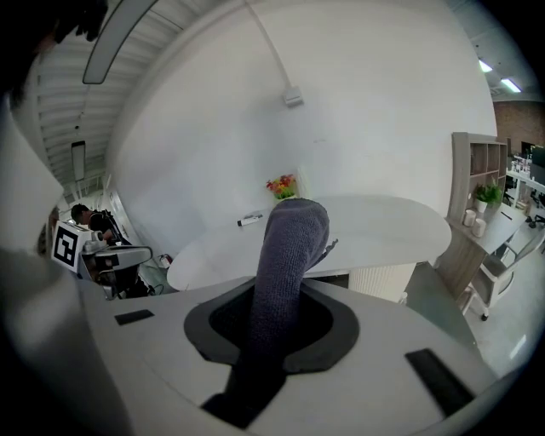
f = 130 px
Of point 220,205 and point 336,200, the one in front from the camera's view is point 336,200.
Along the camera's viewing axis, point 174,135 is 30.2 inches out.
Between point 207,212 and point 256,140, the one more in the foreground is point 256,140.
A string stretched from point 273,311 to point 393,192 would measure 35.5 inches.
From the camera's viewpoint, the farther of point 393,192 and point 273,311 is point 393,192.
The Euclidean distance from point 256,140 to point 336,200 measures 21.8 inches.
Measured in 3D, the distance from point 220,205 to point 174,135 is 27.0 inches.
